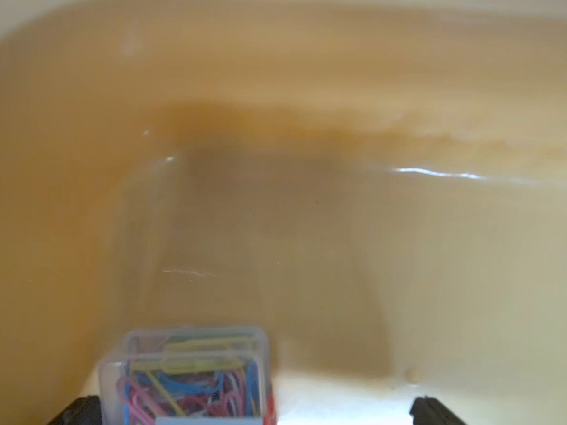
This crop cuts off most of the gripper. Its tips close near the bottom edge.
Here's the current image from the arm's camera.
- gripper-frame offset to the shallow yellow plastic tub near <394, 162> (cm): right by 4.5, up by 6.0 and forward by 4.0
